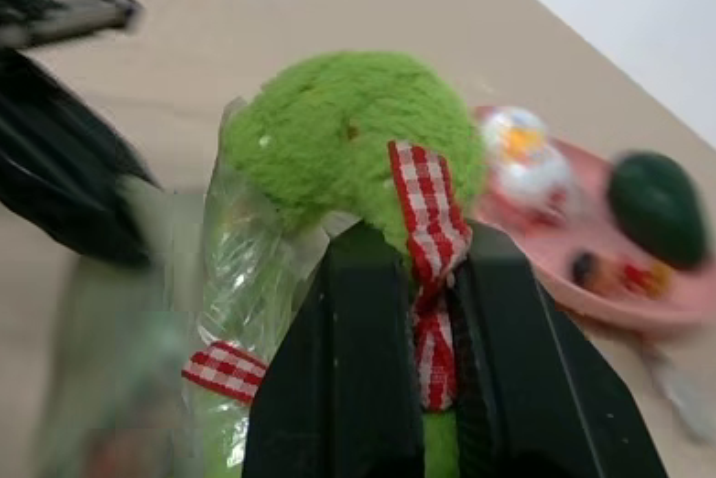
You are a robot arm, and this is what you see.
[request] How wide is the avocado toy at (652, 196) from the gripper's point of view?
[reply] 5.6 centimeters
[request] Sanity check: how long is the avocado toy at (652, 196) really?
[reply] I'd put the avocado toy at (652, 196) at 8.4 centimeters.
[request] Compute the depth of the green plush keychain in camera coordinates.
[reply] 10.6 centimeters from the camera.
[request] At what distance from the camera does the avocado toy at (652, 196) appear?
[reply] That's 46.2 centimeters.
[request] how far is it the avocado toy at (652, 196) to the green plush keychain at (310, 138)
[reply] Roughly 41.3 centimeters.
